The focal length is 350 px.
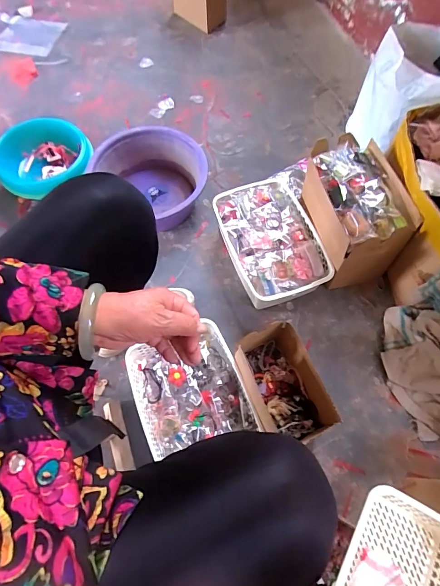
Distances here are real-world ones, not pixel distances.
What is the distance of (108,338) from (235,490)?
18.4 cm

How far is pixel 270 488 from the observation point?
1.022 ft

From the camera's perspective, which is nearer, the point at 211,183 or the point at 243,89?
the point at 211,183

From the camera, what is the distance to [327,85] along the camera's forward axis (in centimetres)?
115.9

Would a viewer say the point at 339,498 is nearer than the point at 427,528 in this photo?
No

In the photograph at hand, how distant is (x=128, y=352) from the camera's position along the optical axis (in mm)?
705

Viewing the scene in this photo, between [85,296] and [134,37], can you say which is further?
[134,37]

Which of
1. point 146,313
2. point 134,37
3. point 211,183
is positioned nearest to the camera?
point 146,313

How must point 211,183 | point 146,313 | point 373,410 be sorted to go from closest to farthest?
1. point 146,313
2. point 373,410
3. point 211,183

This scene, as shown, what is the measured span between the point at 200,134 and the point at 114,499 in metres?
1.019

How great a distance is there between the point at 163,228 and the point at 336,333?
510 millimetres

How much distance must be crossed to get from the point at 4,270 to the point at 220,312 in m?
0.562

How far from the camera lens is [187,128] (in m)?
1.092

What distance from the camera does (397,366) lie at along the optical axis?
753 mm

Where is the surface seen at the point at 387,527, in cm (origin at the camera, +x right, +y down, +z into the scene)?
(23.6, 33.0, 49.6)

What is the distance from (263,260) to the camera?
0.775m

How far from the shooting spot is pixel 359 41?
1.148 metres

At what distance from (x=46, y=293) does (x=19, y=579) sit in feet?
0.703

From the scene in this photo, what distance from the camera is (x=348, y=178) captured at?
71.7 centimetres

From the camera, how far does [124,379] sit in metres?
0.769

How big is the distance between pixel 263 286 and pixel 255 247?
0.311 feet

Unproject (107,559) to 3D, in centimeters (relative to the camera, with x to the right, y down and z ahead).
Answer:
(-9.3, 22.1, 29.1)

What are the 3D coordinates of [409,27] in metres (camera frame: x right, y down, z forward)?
(0.452, -0.634, 0.856)
